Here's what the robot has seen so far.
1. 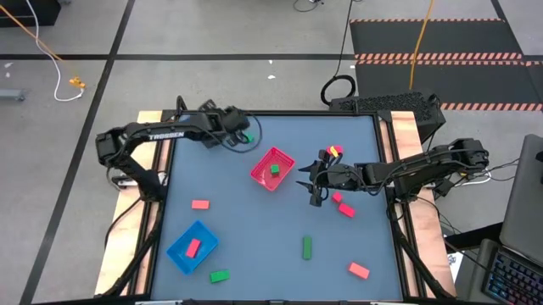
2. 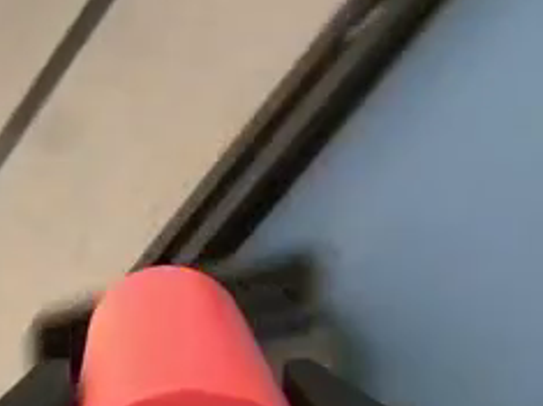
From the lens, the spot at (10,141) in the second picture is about 1.6 metres away.
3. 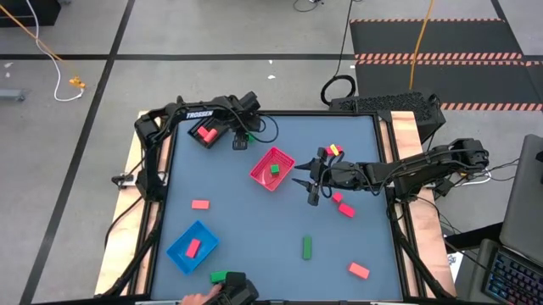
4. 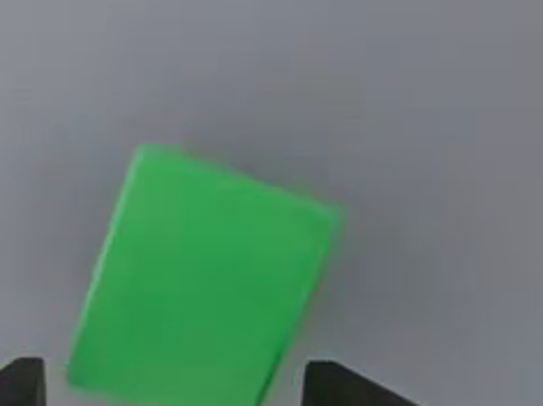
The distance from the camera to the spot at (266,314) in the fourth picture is 0.1 metres.
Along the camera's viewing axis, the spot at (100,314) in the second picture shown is 0.1 metres out.
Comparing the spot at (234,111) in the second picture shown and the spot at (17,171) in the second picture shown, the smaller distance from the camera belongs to the spot at (234,111) in the second picture shown.
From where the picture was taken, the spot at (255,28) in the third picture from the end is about 1.3 metres away.
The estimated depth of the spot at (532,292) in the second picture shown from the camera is 0.2 metres.
